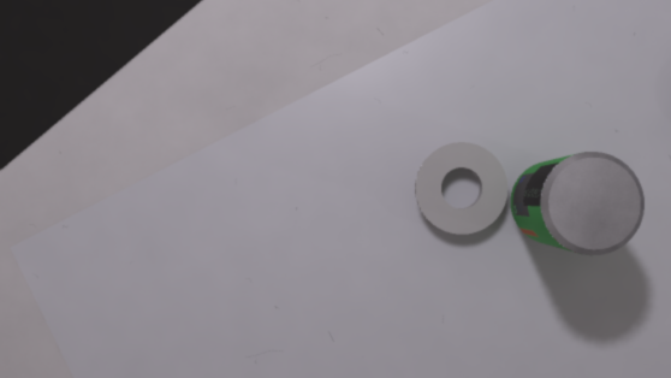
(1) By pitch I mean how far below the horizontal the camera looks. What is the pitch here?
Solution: Approx. 86 degrees.
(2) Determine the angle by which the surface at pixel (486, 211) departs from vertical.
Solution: Approx. 90 degrees.
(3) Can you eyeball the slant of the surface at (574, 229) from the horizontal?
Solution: Approx. 0 degrees.
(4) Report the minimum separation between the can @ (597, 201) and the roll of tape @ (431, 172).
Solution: Approx. 0.2 inches.
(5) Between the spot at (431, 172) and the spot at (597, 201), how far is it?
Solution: Approx. 5.7 inches.
